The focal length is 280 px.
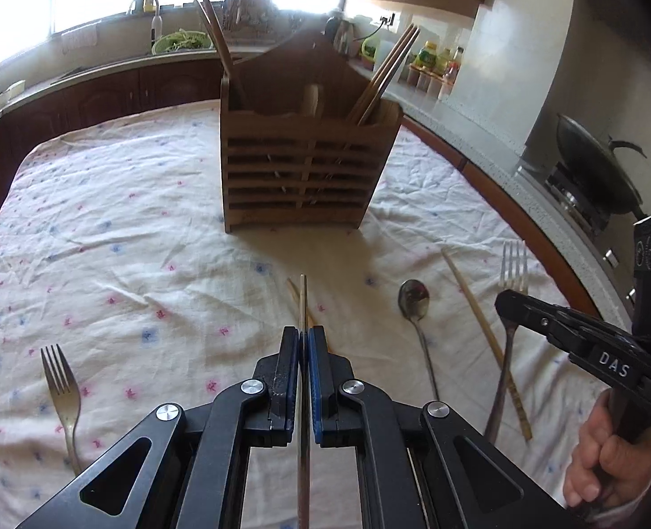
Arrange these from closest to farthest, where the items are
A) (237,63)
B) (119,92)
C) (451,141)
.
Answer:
1. (237,63)
2. (451,141)
3. (119,92)

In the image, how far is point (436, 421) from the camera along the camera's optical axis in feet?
0.19

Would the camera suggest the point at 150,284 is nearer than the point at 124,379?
No

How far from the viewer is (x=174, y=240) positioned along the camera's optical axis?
0.725 ft

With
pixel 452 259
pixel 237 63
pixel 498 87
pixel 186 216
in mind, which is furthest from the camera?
pixel 498 87

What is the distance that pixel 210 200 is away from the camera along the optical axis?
0.883 ft

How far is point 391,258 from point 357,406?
21.7 centimetres

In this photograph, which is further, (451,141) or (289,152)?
(451,141)

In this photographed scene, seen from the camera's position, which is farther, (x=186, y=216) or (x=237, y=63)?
(x=186, y=216)

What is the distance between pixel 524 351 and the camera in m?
0.23

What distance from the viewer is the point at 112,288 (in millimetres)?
174

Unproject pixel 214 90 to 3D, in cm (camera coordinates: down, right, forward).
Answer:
(-74.4, -45.1, 93.2)

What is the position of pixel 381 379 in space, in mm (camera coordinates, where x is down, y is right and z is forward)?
(84, 43, 187)

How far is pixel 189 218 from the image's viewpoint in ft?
0.80

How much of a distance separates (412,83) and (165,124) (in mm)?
987

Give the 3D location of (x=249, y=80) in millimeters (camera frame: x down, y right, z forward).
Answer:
(-159, -62, 193)

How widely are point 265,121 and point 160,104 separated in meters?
1.09

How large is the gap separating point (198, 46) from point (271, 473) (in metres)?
1.46

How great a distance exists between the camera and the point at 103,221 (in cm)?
21.4

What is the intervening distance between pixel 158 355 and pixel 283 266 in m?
0.13

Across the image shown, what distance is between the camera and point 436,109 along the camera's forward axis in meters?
0.67

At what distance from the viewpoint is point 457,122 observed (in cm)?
62.8
